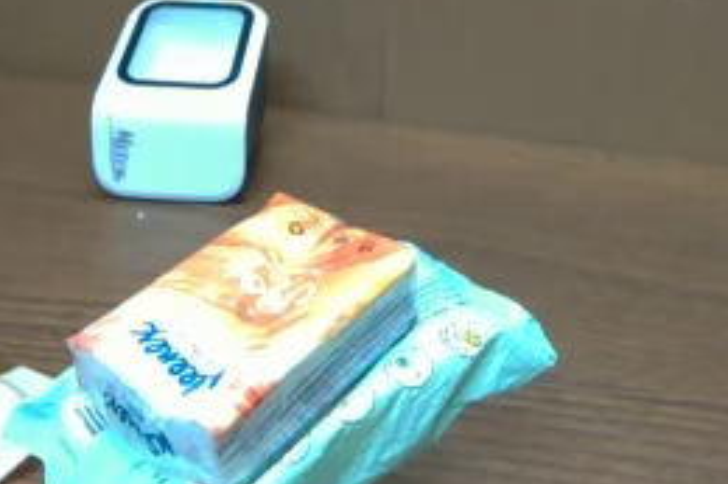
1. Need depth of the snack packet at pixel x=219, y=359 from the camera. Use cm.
roughly 20.4 cm
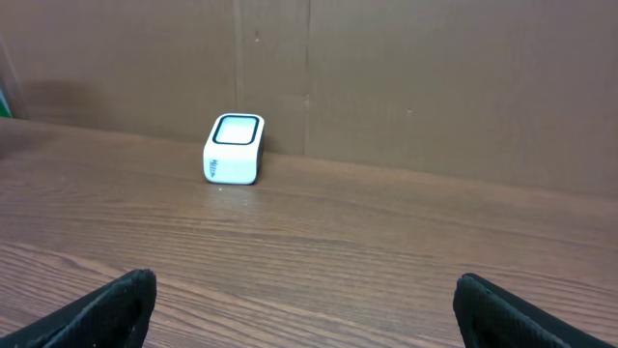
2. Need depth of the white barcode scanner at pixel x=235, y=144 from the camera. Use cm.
roughly 52.8 cm
